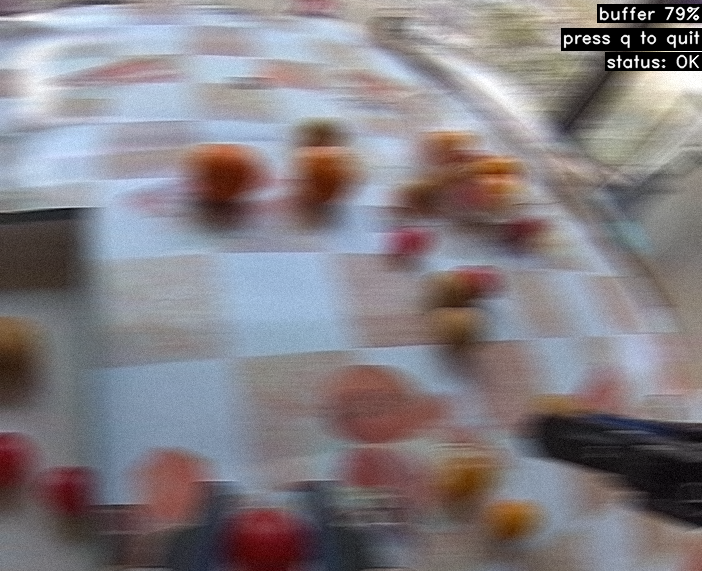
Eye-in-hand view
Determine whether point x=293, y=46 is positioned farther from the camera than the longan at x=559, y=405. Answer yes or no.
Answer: Yes.
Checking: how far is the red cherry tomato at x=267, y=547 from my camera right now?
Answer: 9.7 cm.
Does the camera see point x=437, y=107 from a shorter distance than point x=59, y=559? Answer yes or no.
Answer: No.
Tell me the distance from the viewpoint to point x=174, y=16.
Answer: 38.9 cm.
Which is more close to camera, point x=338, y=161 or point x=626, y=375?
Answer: Point x=338, y=161.
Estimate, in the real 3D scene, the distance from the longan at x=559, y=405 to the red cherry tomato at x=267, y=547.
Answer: 14.4 cm.
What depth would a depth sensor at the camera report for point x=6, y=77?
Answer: 27.3 cm.
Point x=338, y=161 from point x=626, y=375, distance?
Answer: 28.6 cm.
